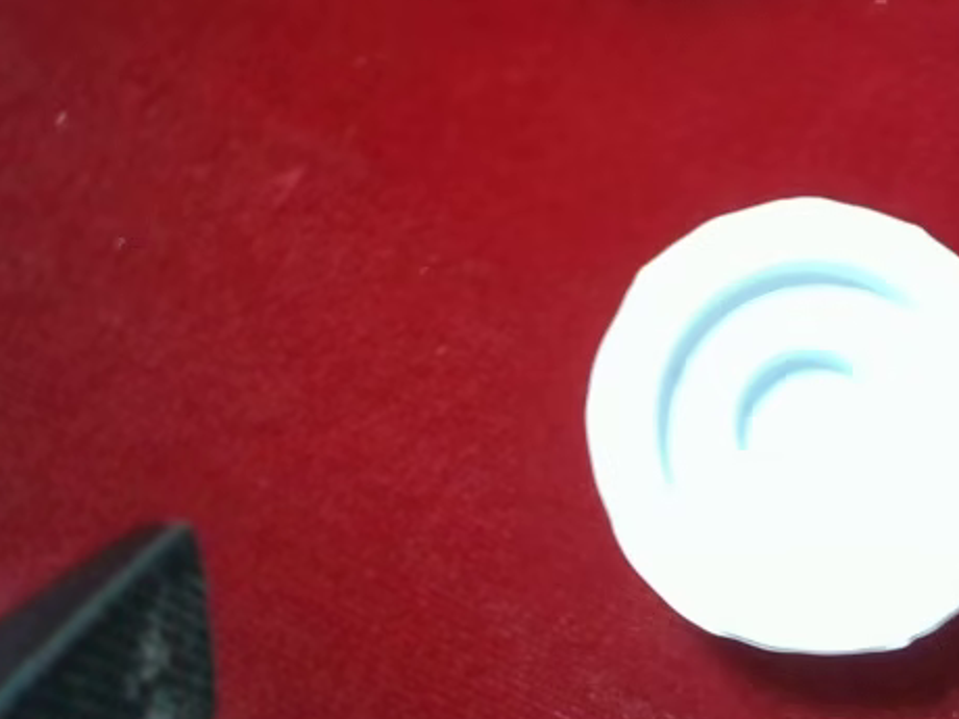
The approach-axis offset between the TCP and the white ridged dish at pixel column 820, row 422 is 17 centimeters.
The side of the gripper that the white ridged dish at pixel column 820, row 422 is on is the right.
